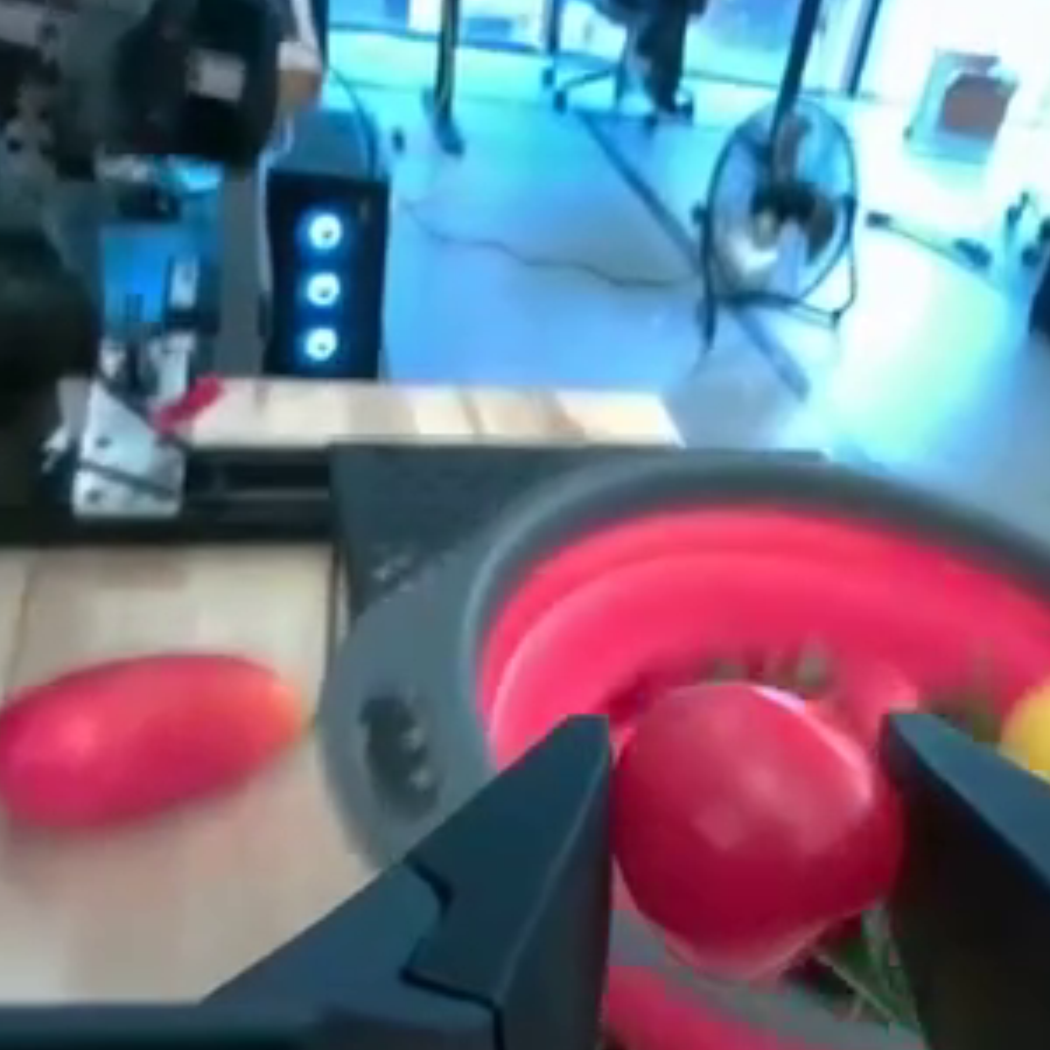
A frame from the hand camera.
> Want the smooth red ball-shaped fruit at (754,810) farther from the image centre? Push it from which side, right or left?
Left
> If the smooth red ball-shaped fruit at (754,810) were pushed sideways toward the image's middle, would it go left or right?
Left
